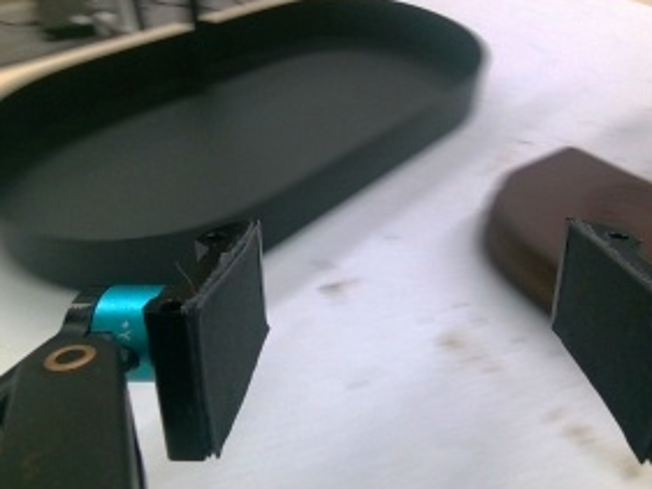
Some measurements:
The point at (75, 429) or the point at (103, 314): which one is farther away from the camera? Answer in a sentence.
Comparing the point at (75, 429) with the point at (103, 314), the object at greater depth is the point at (103, 314).

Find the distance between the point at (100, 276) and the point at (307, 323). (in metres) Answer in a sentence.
The distance from the point at (100, 276) to the point at (307, 323) is 0.08m.

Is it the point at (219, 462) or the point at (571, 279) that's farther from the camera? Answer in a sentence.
Depth comparison of the point at (219, 462) and the point at (571, 279): the farther is the point at (219, 462).

